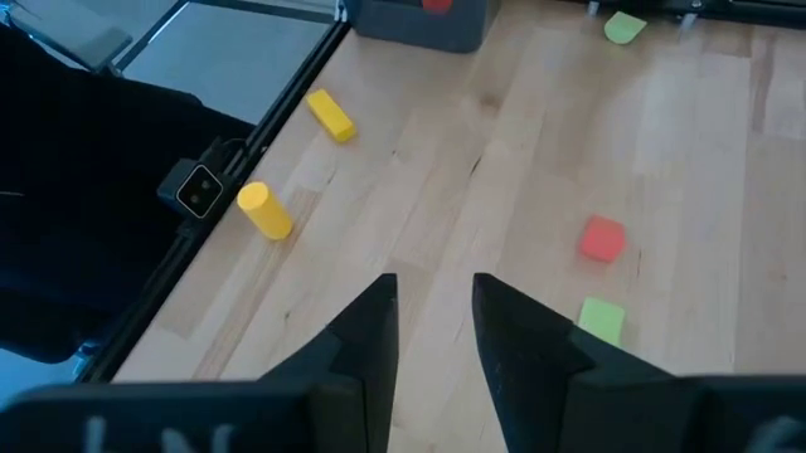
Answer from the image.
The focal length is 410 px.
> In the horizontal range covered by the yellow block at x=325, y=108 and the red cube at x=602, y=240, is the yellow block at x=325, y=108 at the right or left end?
Left.
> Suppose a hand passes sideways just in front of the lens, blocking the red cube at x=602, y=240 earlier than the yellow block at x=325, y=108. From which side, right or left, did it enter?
Right.
